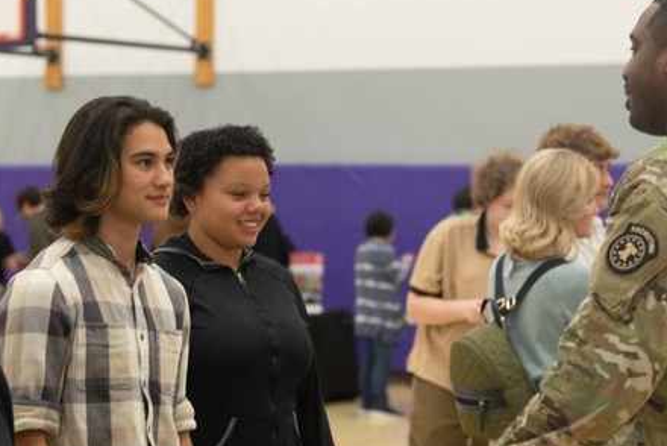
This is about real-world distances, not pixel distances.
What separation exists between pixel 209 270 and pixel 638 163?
1.31 m

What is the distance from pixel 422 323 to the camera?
20.5 ft

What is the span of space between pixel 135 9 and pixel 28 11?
1.79m

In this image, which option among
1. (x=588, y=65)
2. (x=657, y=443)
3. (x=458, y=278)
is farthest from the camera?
(x=588, y=65)

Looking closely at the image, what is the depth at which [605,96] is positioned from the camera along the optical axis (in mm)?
14231

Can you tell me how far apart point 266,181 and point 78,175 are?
657 millimetres

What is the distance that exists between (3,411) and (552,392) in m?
0.91

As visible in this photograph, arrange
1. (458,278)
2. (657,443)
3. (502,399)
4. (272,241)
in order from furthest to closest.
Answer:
(272,241)
(458,278)
(502,399)
(657,443)

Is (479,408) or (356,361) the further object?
(356,361)

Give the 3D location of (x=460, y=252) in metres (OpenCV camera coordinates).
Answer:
(0.49, 0.11, 6.22)

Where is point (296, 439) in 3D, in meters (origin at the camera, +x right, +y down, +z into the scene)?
(-0.09, 0.51, 3.83)

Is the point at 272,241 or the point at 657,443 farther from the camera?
the point at 272,241

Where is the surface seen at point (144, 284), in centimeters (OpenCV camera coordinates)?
(-40, 13, 338)

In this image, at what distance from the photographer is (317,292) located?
14232 mm

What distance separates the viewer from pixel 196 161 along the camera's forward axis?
3.88 m

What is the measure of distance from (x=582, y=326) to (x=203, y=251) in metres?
1.35

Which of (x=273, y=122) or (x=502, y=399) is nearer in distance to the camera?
(x=502, y=399)

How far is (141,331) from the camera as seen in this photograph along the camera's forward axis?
3270 mm

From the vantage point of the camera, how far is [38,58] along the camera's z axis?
16962 millimetres

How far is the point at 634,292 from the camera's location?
2635 mm

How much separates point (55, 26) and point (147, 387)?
13.9 metres

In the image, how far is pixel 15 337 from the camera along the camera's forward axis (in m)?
3.13

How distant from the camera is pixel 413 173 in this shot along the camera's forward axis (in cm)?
1482
